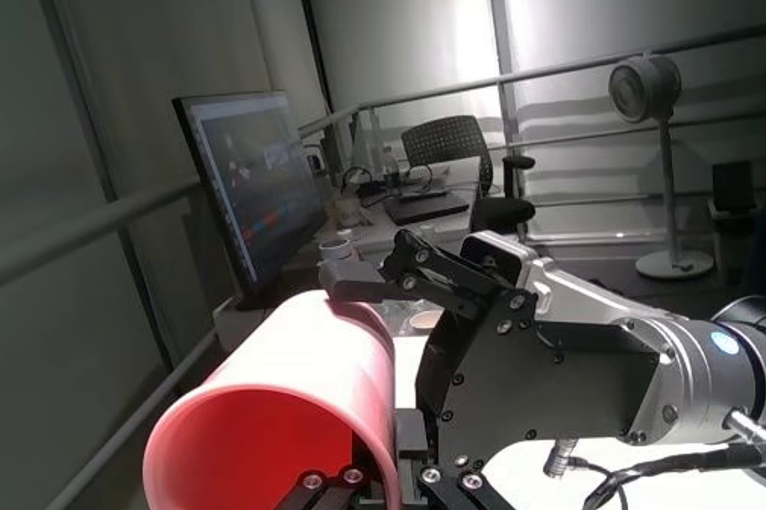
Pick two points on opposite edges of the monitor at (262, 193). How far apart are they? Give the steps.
True size ≈ 35.9 cm
Edge pixels: (228, 96), (287, 261)
Size in the image = sqrt((287 - 228)^2 + (261 - 96)^2) = 175 px
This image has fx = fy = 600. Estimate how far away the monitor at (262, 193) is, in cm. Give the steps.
Depth = focal length * true size / size in the image = 600 * 35.9 / 175 = 123.1 cm
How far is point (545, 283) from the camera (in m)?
0.345
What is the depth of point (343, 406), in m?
0.141
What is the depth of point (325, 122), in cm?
267.5
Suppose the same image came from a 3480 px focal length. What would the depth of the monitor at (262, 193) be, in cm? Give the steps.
Depth = focal length * true size / size in the image = 3480 * 35.9 / 175 = 713.9 cm
